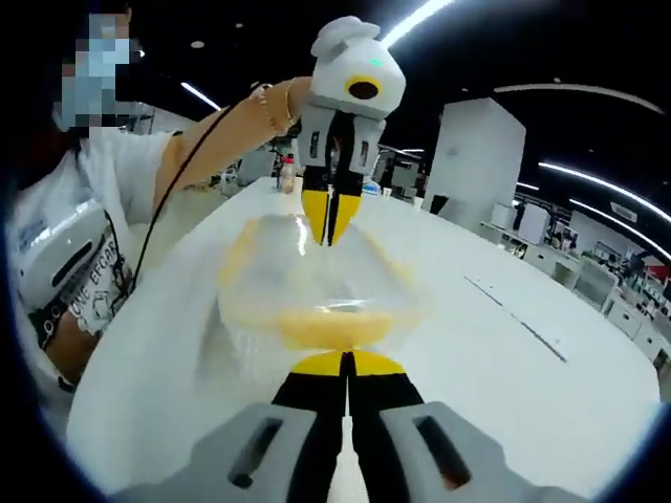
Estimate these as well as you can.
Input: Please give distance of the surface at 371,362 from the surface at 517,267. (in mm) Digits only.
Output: 838
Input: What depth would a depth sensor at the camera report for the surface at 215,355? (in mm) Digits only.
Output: 148
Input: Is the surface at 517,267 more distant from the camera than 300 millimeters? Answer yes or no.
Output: Yes
